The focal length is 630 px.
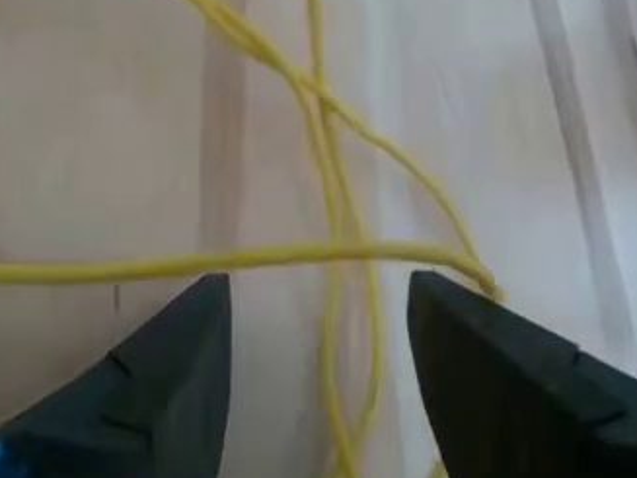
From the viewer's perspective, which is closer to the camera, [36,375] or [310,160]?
[36,375]

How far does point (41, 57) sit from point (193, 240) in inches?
1.73

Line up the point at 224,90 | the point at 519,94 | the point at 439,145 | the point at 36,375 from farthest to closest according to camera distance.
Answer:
the point at 519,94 → the point at 439,145 → the point at 224,90 → the point at 36,375

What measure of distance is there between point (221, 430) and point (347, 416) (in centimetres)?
3.5

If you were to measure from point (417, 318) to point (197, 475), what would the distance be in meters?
0.042

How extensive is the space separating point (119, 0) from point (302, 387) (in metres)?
0.085

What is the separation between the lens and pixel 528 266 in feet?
0.558

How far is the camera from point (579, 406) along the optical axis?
66 millimetres

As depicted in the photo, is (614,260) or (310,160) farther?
(614,260)

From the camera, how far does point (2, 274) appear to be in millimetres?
96

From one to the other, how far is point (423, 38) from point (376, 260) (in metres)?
0.069

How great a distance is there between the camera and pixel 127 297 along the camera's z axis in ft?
0.353

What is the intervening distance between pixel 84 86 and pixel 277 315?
0.057 meters

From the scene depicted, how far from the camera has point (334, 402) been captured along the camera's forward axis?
0.124 meters

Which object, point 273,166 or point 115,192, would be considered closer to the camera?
point 115,192

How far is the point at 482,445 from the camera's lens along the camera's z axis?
0.272 feet

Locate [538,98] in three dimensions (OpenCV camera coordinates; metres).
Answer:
(0.066, -0.043, 0.195)

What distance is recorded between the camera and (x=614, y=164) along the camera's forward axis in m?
0.208

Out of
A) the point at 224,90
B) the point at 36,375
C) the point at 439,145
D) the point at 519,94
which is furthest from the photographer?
the point at 519,94

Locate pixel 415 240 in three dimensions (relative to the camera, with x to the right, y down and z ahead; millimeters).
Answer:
(22, 0, 150)

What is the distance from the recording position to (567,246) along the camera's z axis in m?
0.182

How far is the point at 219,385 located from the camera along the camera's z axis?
95 mm

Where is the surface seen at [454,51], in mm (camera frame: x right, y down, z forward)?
(38, -53, 179)
